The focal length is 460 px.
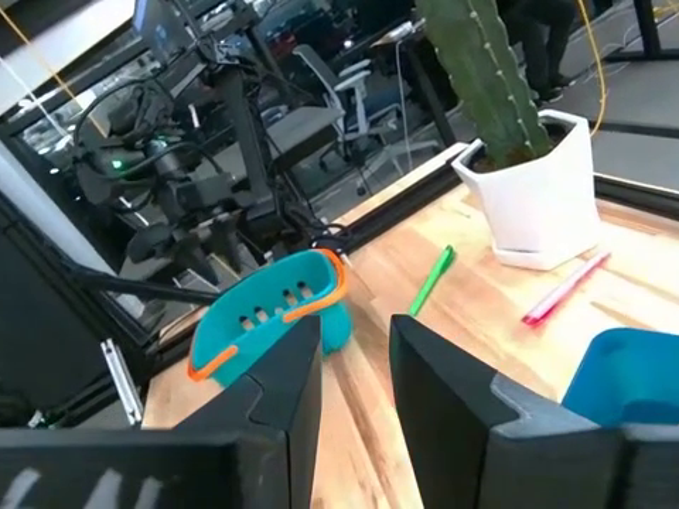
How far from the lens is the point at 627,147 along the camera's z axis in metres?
2.245

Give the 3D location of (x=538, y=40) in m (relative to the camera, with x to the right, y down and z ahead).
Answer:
(1.204, -1.303, 2.830)

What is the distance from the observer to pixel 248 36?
4.925 feet

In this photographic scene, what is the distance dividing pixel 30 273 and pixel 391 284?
568 millimetres

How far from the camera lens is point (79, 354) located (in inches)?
119.31

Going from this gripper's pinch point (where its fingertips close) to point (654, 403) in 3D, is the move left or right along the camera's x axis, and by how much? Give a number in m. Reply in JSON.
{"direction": "right", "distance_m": 0.233}

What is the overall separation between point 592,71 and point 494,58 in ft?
10.935

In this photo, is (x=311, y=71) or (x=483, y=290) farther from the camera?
(x=311, y=71)

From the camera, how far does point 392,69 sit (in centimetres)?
313.9

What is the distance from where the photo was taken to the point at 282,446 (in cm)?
5.2

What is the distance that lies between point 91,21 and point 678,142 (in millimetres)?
3624

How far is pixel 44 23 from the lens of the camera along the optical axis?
306.3 centimetres

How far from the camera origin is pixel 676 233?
49.3cm

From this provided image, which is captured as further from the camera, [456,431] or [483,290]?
[483,290]

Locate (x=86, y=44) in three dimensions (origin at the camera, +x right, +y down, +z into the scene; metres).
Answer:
(-1.815, -1.509, 3.179)

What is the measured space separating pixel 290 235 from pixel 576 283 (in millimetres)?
452

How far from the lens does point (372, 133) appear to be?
3293 mm

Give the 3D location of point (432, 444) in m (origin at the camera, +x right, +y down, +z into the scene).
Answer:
(0.016, 0.033, 0.079)

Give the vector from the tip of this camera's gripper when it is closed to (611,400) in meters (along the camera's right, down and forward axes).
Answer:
(0.202, 0.093, 0.247)

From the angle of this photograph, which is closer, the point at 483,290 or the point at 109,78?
the point at 483,290

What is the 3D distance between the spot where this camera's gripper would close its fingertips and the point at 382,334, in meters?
0.496

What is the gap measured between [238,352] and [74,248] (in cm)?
339.3

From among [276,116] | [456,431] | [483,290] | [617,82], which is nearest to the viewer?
[456,431]

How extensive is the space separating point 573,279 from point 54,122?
3.739 metres

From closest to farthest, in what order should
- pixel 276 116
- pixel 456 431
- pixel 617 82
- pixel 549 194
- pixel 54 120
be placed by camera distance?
pixel 456 431 < pixel 549 194 < pixel 276 116 < pixel 617 82 < pixel 54 120

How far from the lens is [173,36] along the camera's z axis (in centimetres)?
115.0

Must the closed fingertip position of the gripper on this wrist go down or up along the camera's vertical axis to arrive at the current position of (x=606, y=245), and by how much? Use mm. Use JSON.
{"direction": "up", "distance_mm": 29}
